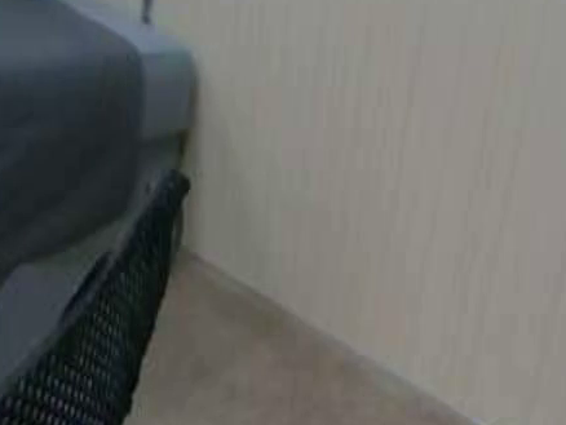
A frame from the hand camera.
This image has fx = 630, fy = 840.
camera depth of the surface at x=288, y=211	105 centimeters
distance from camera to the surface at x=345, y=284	101 centimeters
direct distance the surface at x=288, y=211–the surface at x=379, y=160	18 centimeters
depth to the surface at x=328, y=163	99 centimeters
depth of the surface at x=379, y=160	94 centimeters
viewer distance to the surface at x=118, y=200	102 centimeters
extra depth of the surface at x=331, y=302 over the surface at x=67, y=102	14 centimeters
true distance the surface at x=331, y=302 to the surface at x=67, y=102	44 centimeters
